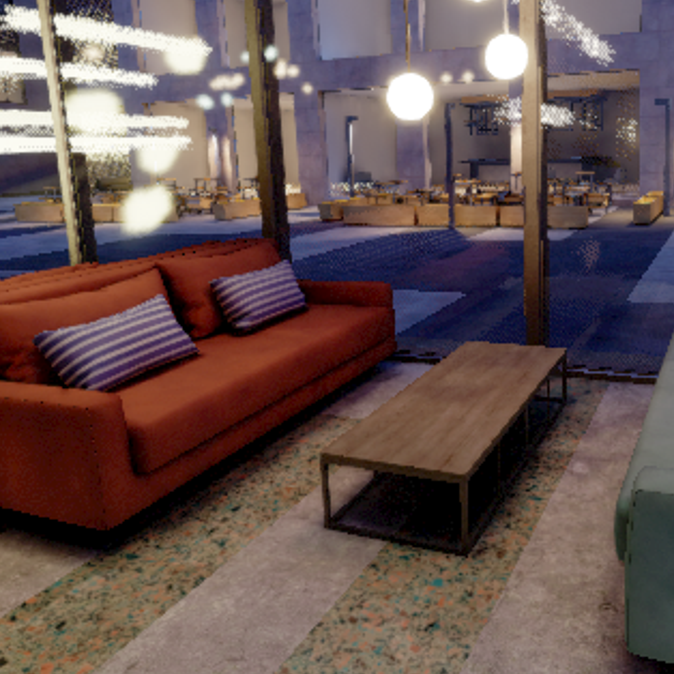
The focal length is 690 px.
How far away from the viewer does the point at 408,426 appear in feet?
9.56

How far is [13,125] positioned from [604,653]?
145 ft

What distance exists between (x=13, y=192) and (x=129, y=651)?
141ft

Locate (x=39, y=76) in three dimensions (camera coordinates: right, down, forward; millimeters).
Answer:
(-16311, -14943, 41177)

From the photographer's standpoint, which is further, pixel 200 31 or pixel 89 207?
pixel 200 31

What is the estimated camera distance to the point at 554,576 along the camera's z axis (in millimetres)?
2355

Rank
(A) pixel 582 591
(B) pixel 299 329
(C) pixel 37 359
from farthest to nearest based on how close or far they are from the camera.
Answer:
(B) pixel 299 329 > (C) pixel 37 359 > (A) pixel 582 591

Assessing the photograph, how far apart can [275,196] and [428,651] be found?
143 inches

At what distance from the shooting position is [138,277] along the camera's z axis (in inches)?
151

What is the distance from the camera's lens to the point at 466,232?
14841 millimetres

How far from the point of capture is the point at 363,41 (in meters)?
26.0

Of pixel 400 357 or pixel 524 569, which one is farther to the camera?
pixel 400 357

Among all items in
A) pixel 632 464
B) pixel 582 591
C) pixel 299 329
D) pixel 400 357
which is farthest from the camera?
pixel 400 357

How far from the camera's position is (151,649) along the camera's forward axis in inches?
91.2

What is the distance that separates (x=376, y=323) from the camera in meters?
4.32

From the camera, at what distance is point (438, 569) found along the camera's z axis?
2.49 m

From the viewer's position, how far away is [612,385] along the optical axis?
4006 millimetres

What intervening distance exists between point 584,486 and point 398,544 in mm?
870

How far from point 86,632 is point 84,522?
0.50 metres

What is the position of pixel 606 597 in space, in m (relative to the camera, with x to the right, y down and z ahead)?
(0.89, 0.84, 2.21)

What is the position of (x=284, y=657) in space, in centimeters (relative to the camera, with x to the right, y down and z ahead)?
(-13, 93, 219)

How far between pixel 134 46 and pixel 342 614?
1140 inches

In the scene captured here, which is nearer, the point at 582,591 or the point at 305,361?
the point at 582,591
